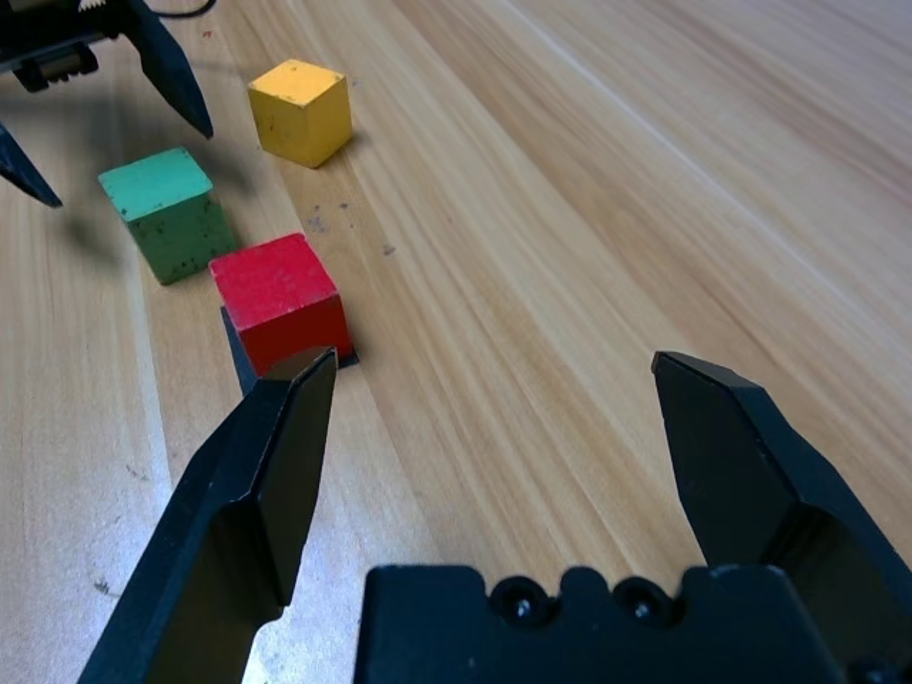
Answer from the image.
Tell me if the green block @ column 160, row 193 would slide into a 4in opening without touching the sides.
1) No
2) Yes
2)
